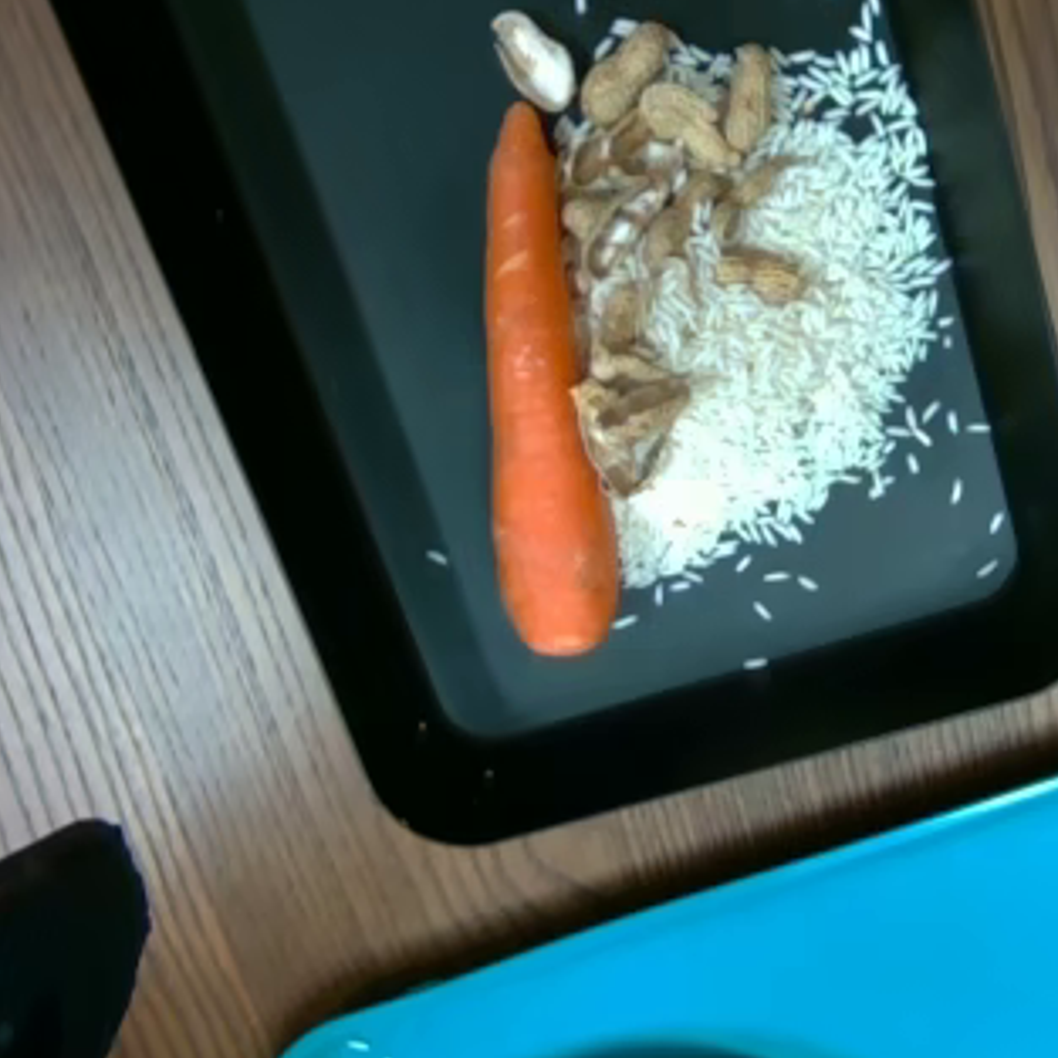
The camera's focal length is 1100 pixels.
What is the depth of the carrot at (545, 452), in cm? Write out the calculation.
Real span: about 13.2 cm
Opposite edges: (507, 114), (568, 655)
Apparent span = sqrt((568 - 507)^2 + (655 - 114)^2) = 544 px
Distance = focal length * real span / apparent span = 1100 * 13.2 / 544 = 26.7 cm
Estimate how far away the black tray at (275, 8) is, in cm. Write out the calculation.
Real span: about 19.2 cm
Opposite edges: (208, 375), (1008, 161)
Apparent span = sqrt((1008 - 208)^2 + (375 - 161)^2) = 828 px
Distance = focal length * real span / apparent span = 1100 * 19.2 / 828 = 25.5 cm
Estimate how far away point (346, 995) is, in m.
0.34
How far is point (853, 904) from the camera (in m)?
0.33
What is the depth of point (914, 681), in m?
0.29
